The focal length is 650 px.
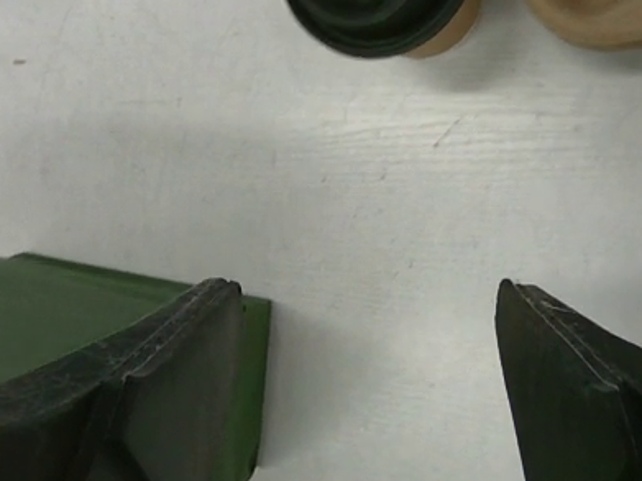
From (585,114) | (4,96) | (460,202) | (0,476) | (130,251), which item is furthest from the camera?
(4,96)

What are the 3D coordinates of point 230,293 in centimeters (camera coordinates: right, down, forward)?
(-2.0, 1.1, 14.6)

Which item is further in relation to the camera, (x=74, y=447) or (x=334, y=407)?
(x=334, y=407)

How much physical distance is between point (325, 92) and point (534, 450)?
0.962ft

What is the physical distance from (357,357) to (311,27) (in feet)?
0.65

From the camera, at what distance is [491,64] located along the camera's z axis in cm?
33.7

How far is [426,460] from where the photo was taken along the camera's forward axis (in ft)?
1.23

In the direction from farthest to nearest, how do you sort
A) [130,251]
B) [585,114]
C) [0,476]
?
[130,251], [585,114], [0,476]

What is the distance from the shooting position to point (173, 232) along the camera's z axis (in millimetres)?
435

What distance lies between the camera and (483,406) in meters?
0.36

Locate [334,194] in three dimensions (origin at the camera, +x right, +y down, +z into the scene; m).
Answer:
(0.008, -0.028, 0.384)

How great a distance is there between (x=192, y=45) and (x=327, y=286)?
178 mm

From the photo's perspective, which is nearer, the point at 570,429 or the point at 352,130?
the point at 570,429

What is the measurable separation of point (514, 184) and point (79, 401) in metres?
0.30

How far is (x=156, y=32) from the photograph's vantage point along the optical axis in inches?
16.79

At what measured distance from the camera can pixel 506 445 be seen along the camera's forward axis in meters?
0.35

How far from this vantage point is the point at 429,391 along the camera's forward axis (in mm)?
371

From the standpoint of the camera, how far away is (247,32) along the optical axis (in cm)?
39.9

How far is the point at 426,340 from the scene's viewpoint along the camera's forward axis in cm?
36.8

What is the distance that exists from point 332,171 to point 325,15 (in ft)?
0.43

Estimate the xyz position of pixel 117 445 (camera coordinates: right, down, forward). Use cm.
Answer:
(-2.5, 2.5, 8.3)

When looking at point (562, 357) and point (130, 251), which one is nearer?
point (562, 357)

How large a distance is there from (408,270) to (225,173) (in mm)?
133
